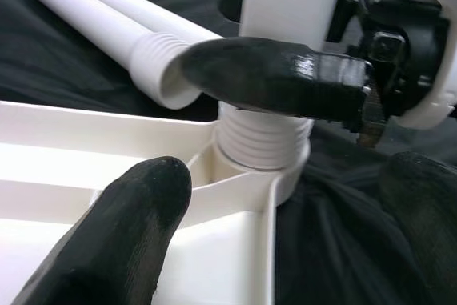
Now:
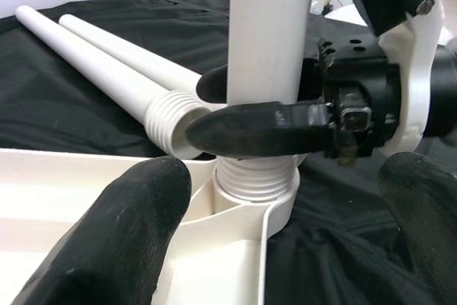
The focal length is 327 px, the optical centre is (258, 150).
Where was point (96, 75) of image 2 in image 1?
[73, 14]
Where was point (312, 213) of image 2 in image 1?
[308, 165]
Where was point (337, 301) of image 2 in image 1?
[334, 250]
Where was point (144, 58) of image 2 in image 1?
out of view
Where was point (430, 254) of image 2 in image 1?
on the gripper
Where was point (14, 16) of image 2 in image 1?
out of view
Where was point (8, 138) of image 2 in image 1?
out of view
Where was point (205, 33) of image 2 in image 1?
out of view
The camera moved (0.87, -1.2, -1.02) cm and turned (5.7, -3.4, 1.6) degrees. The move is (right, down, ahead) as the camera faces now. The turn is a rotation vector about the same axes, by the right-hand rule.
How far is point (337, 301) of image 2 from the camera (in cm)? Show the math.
Match in image 1: (334, 250)
Lens distortion: small
Corrected for the turn = (334, 250) rotated by (-5.7, 3.4, -1.6) degrees = (361, 286)
Parallax in x = 361 - 337 = 24 px
Pixels from centre = 361 - 258 = 103 px
Depth = (focal length * move right - pixels from centre * move ahead) / parallax = (327 * 0.87 - 103 * (-1.02)) / 24 = (284.49 - (-105.06)) / 24 = 389.55 / 24 = 16.2 cm
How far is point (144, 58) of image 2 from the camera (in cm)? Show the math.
Match in image 1: out of view, so can't triangulate
Depth by eye: about 31.5 cm
